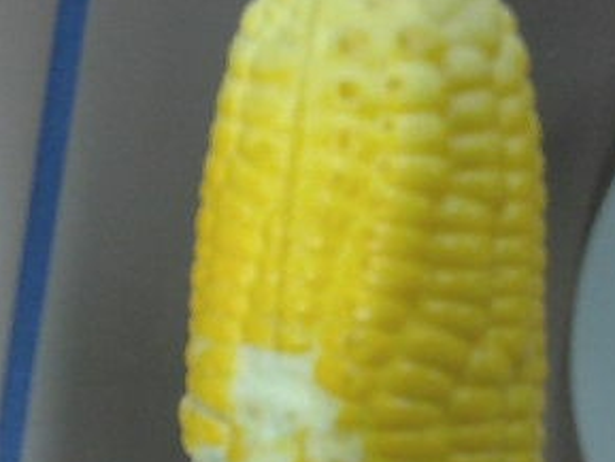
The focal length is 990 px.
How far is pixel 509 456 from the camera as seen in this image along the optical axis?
0.121 meters

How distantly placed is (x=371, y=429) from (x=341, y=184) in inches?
1.12

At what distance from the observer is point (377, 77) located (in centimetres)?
11.2

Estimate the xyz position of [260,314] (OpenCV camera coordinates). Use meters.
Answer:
(-0.006, 0.010, 0.118)

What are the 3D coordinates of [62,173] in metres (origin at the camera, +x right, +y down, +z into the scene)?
(-0.083, -0.019, 0.335)

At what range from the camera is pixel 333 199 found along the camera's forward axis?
0.114 metres

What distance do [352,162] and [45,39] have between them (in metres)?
0.243

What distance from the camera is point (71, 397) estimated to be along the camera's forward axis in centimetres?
34.2

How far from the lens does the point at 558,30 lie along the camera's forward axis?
13.95 inches

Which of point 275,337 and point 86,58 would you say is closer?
point 275,337

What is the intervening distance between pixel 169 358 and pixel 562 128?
16.2 cm

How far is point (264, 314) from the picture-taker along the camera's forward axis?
0.117 metres

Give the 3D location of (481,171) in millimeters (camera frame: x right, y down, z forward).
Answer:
(20, -7, 114)

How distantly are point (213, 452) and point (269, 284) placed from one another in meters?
0.023

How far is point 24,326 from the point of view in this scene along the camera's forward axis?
0.338m

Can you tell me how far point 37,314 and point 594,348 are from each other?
18.8 centimetres

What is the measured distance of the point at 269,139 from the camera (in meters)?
0.118

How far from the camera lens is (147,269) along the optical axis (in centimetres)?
34.2

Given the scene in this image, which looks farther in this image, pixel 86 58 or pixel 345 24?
pixel 86 58

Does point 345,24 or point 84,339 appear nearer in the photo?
point 345,24

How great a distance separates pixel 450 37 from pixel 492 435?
0.047m
